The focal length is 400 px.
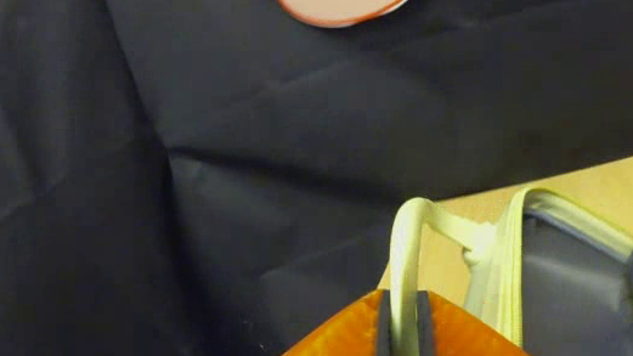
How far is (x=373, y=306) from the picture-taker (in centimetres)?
13.0

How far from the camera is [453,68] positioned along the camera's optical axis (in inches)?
7.94

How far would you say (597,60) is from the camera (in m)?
0.165

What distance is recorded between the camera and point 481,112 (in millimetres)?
213

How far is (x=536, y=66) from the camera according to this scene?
18.3cm

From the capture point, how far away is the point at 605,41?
6.18 inches

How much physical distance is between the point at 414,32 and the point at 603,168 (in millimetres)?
160

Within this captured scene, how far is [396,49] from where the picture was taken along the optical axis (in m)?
0.206

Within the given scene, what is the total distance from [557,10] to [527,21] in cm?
1.8

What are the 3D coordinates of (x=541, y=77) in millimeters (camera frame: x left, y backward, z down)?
(-126, -185, -63)

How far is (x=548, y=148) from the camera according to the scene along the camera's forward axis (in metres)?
0.212

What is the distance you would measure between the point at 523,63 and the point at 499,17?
1.32 inches

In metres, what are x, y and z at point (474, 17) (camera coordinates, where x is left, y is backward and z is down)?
(-0.082, -0.178, -0.097)

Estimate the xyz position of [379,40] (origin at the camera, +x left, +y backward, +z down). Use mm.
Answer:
(-34, -207, -89)

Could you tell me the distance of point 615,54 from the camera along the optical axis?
0.521 ft
